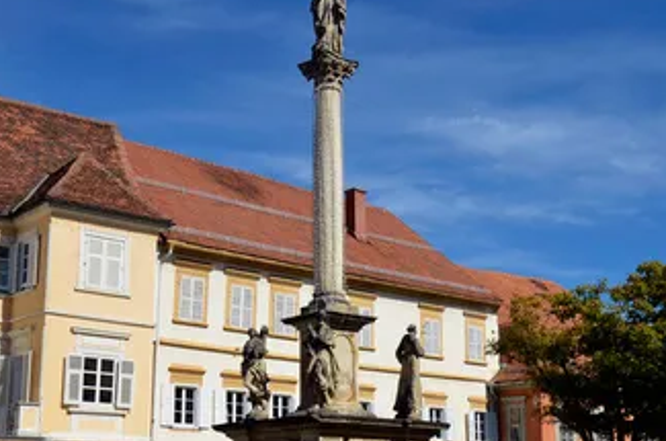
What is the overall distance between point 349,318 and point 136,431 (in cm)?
1533

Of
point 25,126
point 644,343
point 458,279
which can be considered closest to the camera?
point 644,343

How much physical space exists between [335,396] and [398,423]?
1157 mm

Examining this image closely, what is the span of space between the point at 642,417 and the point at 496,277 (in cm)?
2829

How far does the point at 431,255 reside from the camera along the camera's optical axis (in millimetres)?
44098

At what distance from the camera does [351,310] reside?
17.3 meters

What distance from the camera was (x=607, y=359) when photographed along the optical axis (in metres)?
26.7

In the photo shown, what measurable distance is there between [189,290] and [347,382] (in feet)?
56.4

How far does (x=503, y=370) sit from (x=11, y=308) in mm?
24911

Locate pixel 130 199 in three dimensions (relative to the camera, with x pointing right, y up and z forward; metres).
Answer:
(-6.17, 0.62, 31.88)

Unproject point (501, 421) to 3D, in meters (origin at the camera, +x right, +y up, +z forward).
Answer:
(7.67, -9.17, 47.63)

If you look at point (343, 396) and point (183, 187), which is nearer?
point (343, 396)

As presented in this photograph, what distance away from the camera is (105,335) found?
30.1 metres

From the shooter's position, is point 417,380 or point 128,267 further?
point 128,267

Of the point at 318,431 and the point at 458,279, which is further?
the point at 458,279

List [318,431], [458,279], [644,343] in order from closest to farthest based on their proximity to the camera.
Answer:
[318,431] < [644,343] < [458,279]

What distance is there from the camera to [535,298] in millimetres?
29485

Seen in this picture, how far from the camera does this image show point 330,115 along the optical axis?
1852cm

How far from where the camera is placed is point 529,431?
4732cm

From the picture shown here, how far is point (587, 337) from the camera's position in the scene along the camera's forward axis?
27616 mm

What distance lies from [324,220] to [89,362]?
14351 mm

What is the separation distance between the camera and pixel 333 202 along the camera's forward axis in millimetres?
17979

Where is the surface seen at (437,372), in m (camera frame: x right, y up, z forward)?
(4.04, -5.87, 40.43)
